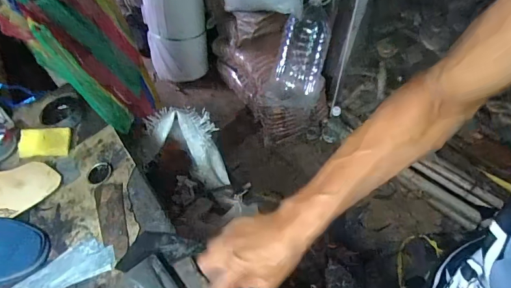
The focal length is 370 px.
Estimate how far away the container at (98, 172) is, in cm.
63.2
